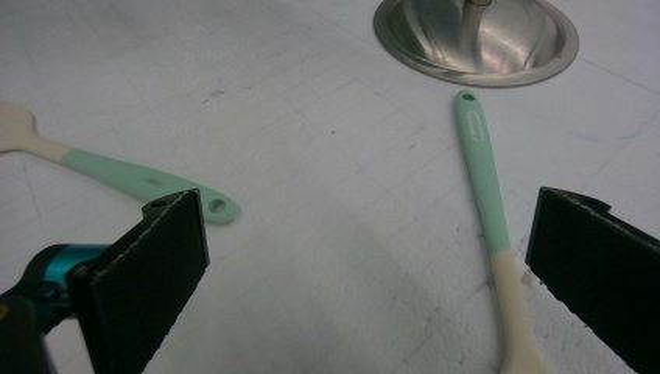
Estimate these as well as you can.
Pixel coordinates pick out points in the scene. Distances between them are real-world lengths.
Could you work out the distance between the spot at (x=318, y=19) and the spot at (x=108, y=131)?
~6.8 in.

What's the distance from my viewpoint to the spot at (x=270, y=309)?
~5.3 in.

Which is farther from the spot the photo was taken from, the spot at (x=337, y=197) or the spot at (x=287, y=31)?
The spot at (x=287, y=31).

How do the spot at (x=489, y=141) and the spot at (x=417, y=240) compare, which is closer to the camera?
The spot at (x=417, y=240).

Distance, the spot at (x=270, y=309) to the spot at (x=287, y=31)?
~8.2 in.

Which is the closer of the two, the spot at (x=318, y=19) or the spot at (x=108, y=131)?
The spot at (x=108, y=131).

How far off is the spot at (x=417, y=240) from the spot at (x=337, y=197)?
~1.7 in.

